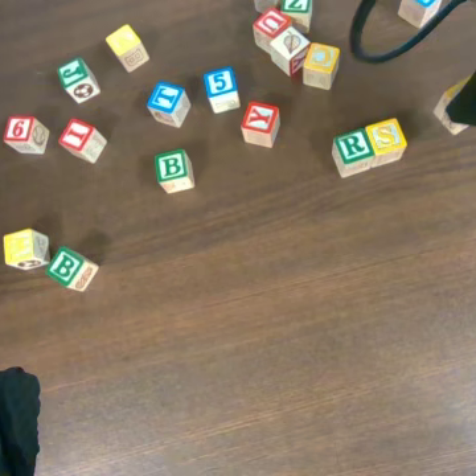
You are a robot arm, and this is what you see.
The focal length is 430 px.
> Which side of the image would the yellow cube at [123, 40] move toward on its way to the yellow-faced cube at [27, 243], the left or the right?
Left.
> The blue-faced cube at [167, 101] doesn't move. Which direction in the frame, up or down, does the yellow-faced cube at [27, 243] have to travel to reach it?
Up.
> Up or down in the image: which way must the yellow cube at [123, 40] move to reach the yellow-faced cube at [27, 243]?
Down.
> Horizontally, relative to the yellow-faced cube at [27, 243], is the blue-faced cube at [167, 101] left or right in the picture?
Right.
